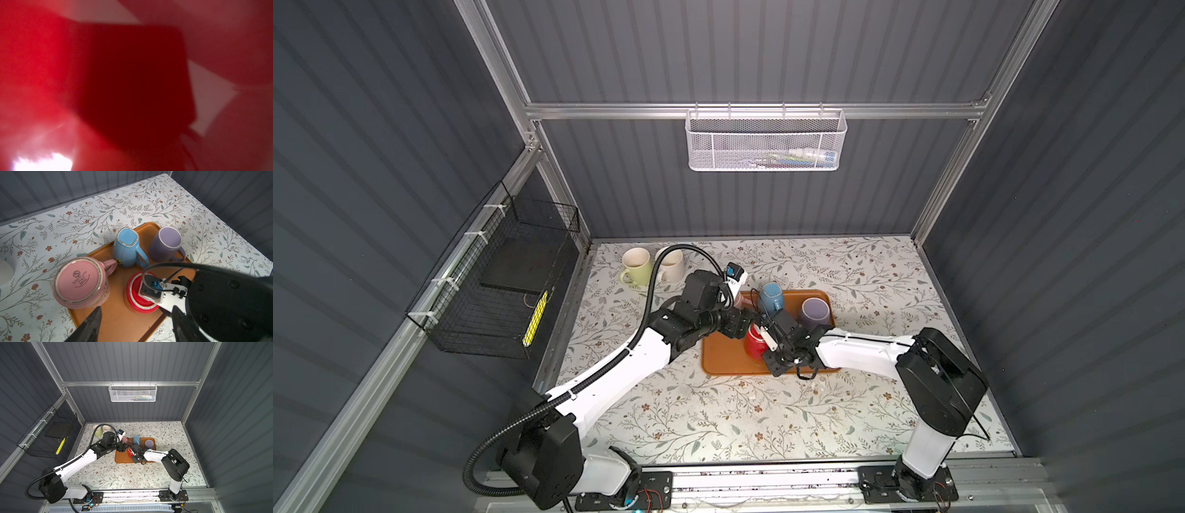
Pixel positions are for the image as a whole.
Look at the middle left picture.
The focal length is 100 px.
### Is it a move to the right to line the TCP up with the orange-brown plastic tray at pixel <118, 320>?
no

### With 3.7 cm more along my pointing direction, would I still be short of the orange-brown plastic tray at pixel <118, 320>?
yes

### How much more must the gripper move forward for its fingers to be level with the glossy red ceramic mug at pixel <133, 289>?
10.0 cm

